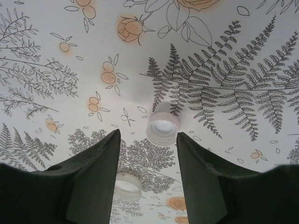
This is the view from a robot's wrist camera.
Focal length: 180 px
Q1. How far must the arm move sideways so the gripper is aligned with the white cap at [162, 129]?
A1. right: 0.5 inches

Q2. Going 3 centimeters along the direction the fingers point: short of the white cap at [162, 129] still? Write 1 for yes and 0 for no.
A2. 0

